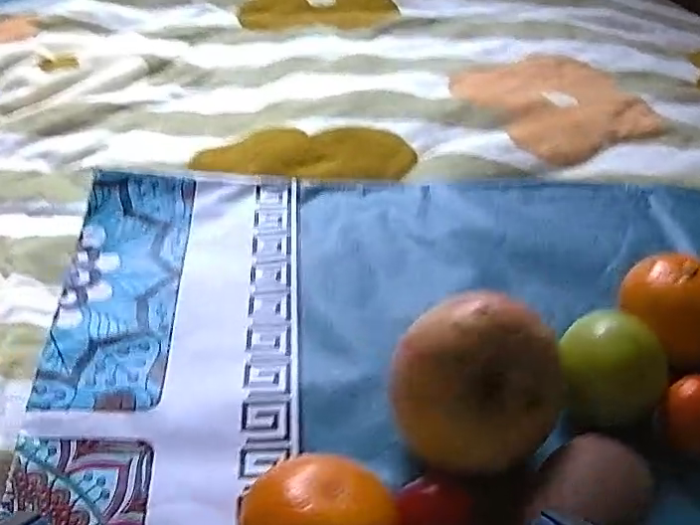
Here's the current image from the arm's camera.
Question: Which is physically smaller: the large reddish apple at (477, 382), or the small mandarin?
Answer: small mandarin

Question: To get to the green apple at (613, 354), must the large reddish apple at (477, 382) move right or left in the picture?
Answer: right

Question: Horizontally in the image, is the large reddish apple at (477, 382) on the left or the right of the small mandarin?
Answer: left

